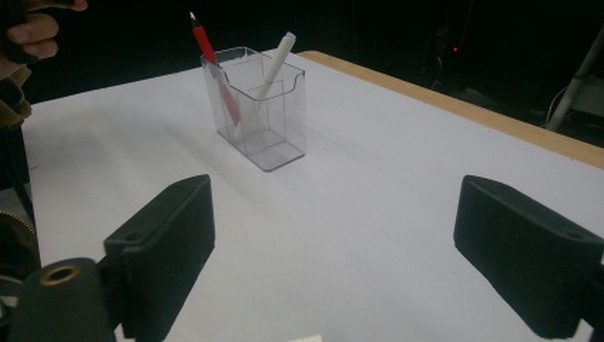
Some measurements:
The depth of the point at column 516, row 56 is 168 cm.
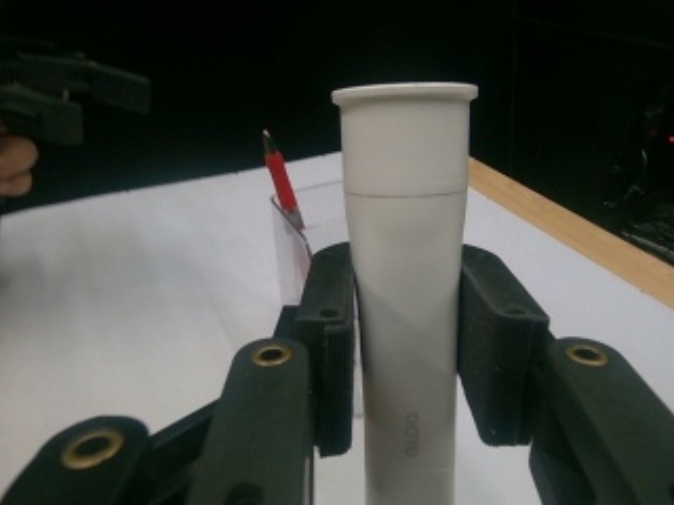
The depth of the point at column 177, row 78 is 103 cm.
